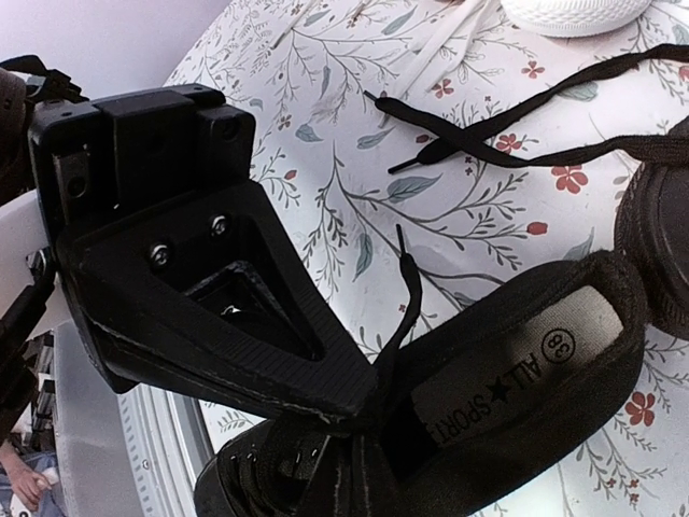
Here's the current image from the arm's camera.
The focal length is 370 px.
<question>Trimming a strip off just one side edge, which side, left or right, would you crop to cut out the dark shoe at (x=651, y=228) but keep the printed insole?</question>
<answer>Right</answer>
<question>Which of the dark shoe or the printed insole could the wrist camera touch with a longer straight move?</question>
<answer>The printed insole</answer>
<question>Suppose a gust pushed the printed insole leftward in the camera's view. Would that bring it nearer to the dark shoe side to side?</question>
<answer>No</answer>
